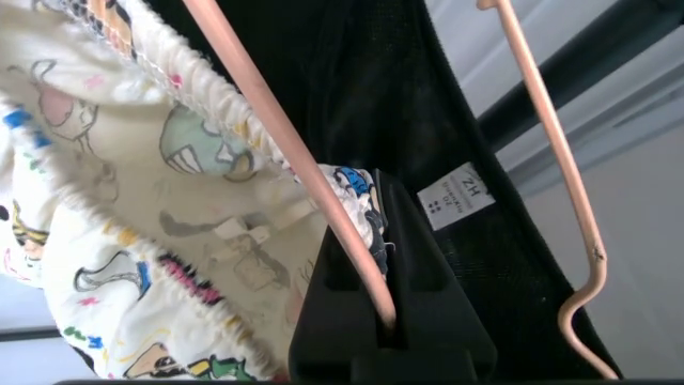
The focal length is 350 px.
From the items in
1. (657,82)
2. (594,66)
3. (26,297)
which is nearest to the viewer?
(594,66)

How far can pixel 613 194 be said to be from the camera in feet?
3.436

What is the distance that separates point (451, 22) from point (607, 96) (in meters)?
0.660

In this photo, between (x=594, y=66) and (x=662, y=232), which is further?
(x=662, y=232)

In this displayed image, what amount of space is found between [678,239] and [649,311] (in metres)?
0.219

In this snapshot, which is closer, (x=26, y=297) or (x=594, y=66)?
(x=594, y=66)

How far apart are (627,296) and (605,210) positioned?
260 mm

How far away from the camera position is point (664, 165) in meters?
0.958

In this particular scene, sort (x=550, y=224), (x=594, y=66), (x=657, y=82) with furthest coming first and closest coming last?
(x=550, y=224)
(x=657, y=82)
(x=594, y=66)

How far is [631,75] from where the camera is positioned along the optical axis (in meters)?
1.008

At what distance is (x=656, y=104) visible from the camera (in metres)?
1.004

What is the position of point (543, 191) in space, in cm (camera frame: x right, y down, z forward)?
(73.5, 0.2, 122.6)

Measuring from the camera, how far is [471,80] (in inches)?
40.25

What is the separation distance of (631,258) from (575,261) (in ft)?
0.491

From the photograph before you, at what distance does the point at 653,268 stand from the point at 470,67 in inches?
30.13

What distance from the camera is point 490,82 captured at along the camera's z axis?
104.4cm

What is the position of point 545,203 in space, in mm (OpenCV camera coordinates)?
(737, 44, 1217)

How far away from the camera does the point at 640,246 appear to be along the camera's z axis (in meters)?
0.983

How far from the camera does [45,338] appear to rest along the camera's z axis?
2.597 ft

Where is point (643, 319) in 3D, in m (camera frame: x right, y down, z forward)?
(0.872, 0.365, 0.967)

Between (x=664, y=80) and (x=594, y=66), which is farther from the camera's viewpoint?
(x=664, y=80)

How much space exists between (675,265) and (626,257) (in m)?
0.106

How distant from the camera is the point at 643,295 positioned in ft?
3.183
